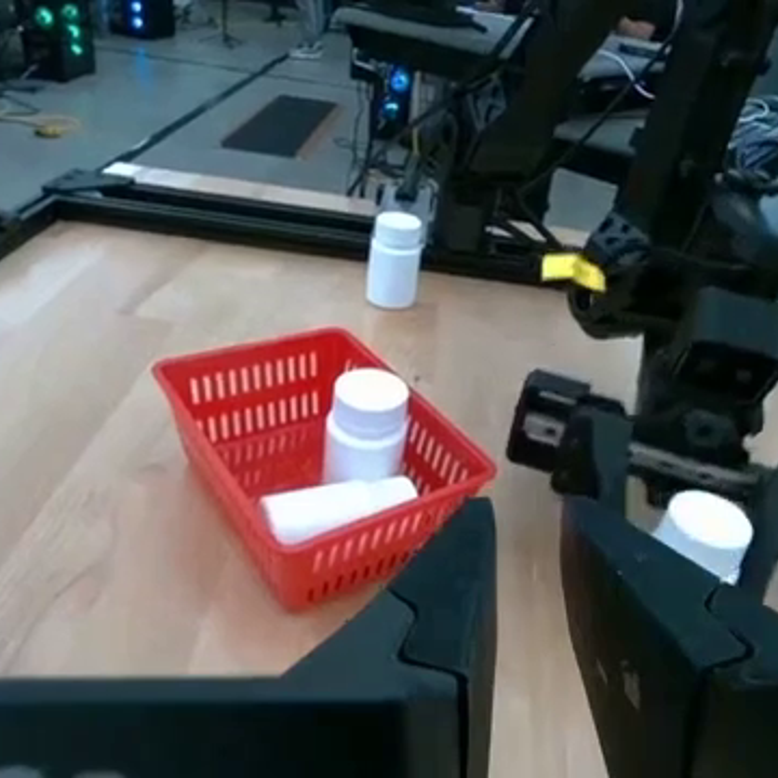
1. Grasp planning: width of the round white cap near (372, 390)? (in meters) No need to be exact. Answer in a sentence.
The breadth of the round white cap near (372, 390) is about 0.04 meters.
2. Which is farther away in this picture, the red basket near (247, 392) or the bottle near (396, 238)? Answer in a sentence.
Out of the red basket near (247, 392) and the bottle near (396, 238), the one further from the camera is the bottle.
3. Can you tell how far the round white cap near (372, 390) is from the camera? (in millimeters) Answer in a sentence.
The estimated depth of the round white cap near (372, 390) from the camera is 346 millimeters.
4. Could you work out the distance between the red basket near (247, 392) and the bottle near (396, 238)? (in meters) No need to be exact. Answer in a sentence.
The vector from the red basket near (247, 392) to the bottle near (396, 238) has a length of 0.22 meters.
